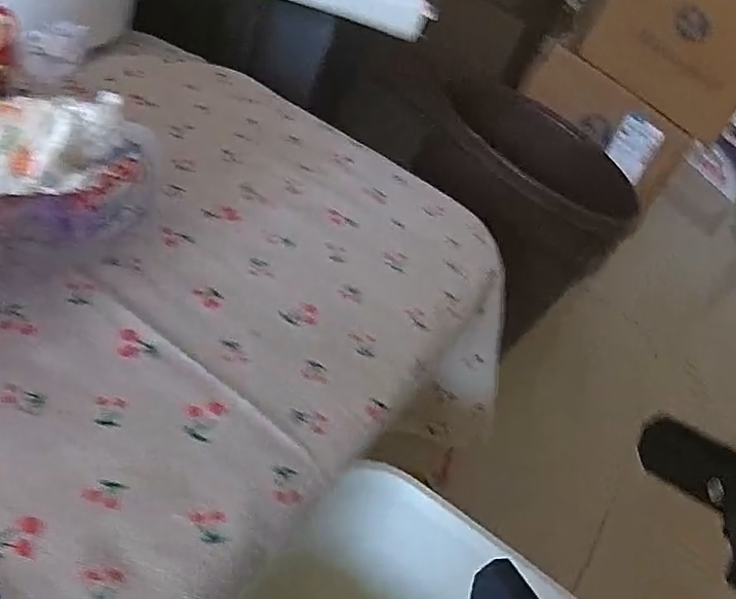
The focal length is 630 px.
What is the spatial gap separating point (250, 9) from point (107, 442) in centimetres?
49.9

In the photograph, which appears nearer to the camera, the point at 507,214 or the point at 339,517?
the point at 339,517

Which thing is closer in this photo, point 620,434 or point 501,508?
point 501,508

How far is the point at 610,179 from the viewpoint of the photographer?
72.5 cm

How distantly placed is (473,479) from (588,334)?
1.430 ft

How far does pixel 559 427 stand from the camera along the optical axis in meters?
0.813

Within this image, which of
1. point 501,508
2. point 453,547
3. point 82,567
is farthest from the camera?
point 501,508

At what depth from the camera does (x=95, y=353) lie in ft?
0.712

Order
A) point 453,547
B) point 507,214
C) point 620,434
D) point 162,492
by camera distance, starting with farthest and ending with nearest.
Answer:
1. point 620,434
2. point 507,214
3. point 453,547
4. point 162,492

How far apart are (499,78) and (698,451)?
1.109 meters

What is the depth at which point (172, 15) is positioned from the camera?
596 mm

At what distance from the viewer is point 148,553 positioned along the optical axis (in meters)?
0.170

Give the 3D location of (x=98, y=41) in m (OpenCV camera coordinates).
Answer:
(-0.181, -0.192, 0.399)

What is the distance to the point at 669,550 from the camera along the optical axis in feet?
2.455

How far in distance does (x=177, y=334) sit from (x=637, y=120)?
3.729ft

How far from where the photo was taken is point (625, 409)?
917 mm

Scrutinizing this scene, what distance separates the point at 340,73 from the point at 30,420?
50.0cm

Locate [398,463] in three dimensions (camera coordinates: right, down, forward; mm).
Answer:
(26, 127, 484)

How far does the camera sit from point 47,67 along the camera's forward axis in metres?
0.288

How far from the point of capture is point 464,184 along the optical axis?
24.09 inches

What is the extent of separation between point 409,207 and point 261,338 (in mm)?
170

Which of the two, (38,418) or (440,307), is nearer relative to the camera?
(38,418)

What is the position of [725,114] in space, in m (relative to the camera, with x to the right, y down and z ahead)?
(0.717, -0.383, 1.071)
